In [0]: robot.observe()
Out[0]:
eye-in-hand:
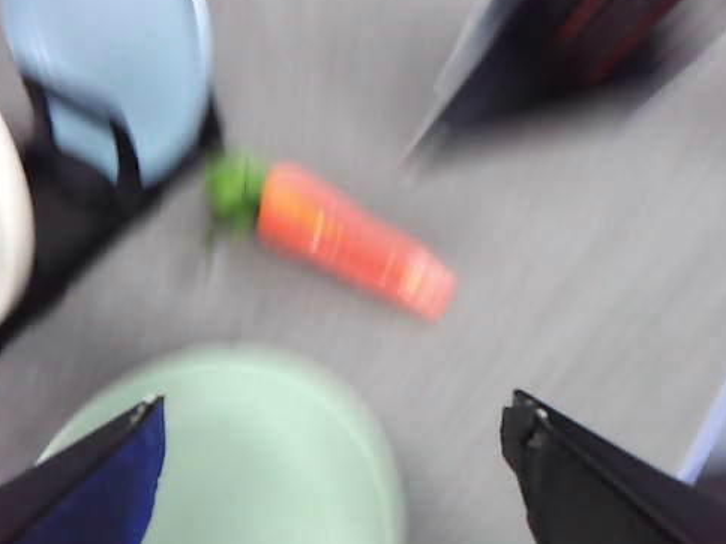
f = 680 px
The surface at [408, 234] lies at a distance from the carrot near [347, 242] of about 5 centimeters.
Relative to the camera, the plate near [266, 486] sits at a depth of 37 centimeters.
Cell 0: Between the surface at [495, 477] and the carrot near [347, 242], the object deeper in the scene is the carrot near [347, 242].
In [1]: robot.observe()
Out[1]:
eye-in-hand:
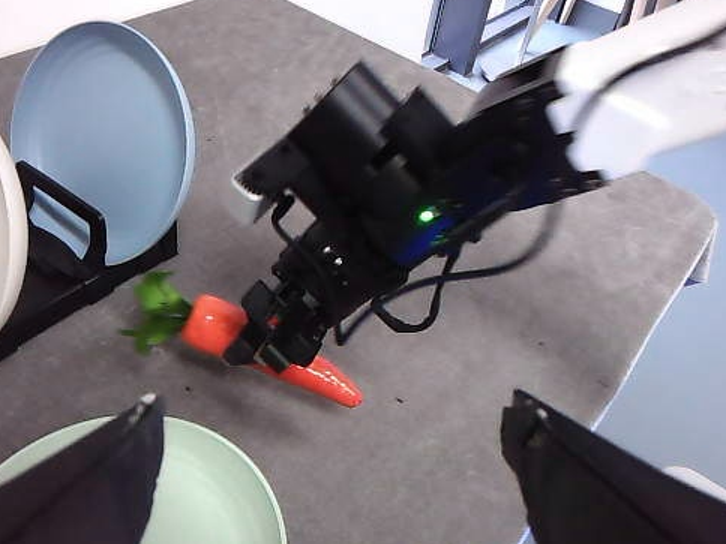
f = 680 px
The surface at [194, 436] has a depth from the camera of 46 centimeters.
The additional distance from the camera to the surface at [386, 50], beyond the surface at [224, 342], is 51 centimeters.
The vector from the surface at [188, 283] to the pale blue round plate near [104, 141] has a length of 14 centimeters.
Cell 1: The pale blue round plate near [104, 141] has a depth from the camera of 58 centimeters.
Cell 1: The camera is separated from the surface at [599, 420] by 57 centimeters.
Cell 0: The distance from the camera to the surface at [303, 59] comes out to 59 centimeters.
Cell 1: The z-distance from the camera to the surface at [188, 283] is 60 centimeters.
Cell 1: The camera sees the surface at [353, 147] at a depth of 35 centimeters.
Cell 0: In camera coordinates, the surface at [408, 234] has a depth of 47 centimeters.
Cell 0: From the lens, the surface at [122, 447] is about 11 centimeters away.
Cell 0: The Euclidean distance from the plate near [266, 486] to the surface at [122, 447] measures 28 centimeters.
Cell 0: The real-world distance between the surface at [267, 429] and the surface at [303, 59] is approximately 34 centimeters.
